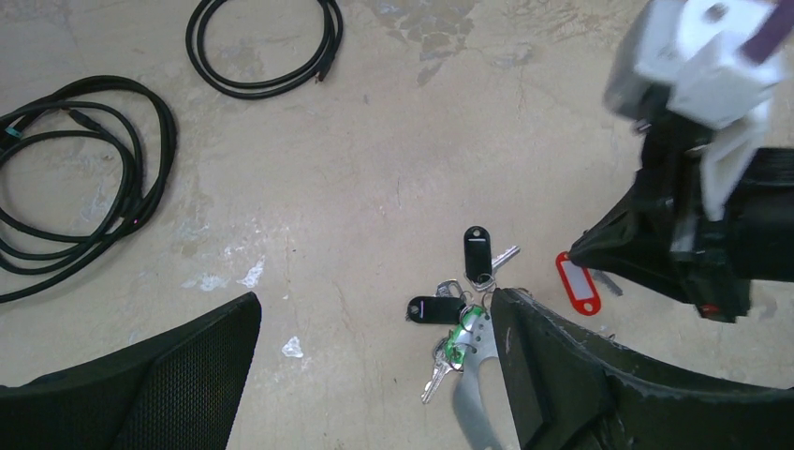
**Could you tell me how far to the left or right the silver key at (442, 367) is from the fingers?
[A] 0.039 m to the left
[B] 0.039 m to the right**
B

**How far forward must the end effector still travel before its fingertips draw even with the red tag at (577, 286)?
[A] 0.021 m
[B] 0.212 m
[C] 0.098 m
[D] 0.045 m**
C

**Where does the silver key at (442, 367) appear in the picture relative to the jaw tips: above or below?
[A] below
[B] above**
A

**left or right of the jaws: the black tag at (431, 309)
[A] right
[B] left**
A

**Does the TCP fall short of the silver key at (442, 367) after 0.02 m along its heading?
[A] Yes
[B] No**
A

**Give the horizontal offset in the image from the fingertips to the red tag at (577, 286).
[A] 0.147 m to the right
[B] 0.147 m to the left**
A

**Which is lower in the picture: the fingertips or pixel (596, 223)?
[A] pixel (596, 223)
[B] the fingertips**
B

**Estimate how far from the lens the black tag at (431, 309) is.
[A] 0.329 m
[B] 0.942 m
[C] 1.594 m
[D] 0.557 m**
A

